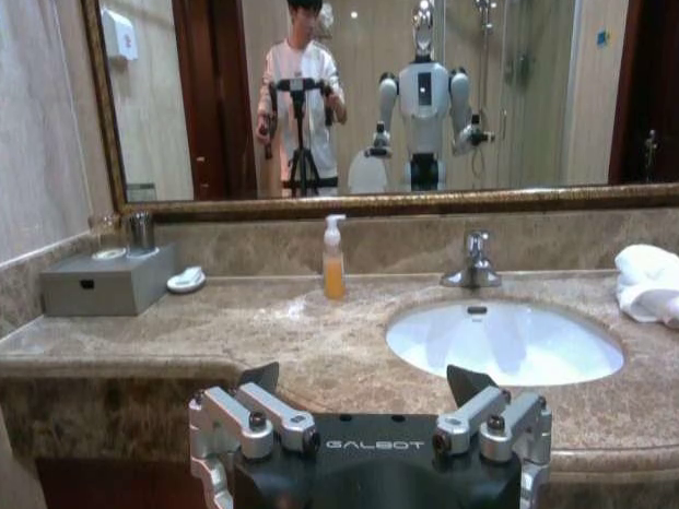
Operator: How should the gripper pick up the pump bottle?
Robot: Grasp it gently around its body, keep it upright and avoid pressing the pump.
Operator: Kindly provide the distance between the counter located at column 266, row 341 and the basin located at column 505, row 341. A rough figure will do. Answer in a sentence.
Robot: Measured point to point, the counter located at column 266, row 341 and the basin located at column 505, row 341 are 513 millimetres apart.
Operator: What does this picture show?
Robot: A gripper faces a marble bathroom counter with a sink, toiletries and a mirror reflecting a person and a robot.
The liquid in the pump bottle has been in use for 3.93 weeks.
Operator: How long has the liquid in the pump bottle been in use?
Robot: 3.93 weeks
